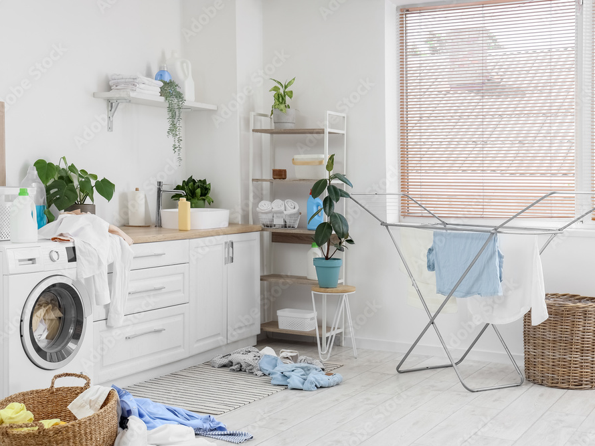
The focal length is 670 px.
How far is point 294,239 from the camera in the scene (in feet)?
15.3

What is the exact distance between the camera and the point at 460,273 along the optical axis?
341cm

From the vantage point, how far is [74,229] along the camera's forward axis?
3.09 meters

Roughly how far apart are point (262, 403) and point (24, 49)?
7.26 feet

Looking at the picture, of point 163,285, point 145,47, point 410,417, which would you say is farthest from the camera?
point 145,47

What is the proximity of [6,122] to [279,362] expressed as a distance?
6.47 feet

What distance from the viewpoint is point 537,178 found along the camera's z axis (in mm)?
4120

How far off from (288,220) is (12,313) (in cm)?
206

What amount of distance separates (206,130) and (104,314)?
174 cm

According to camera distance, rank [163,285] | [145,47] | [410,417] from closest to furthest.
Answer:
[410,417], [163,285], [145,47]

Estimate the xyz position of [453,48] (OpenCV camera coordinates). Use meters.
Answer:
(1.01, -1.13, 4.35)

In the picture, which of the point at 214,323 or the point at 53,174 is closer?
the point at 53,174

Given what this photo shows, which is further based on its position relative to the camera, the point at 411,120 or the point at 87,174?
the point at 411,120

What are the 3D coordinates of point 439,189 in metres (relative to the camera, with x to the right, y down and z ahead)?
(0.93, -0.22, 4.41)

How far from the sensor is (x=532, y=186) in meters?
4.14

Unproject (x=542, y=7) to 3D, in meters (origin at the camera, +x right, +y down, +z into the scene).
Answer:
(1.49, -1.32, 4.09)

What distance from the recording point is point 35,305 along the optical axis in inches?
113

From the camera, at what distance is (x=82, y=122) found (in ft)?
12.7

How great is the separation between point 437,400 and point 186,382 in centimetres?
134

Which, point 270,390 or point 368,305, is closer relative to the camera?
point 270,390

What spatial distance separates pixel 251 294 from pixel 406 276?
1.02 metres

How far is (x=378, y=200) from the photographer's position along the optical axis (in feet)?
14.6

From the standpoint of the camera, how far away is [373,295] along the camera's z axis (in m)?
4.48
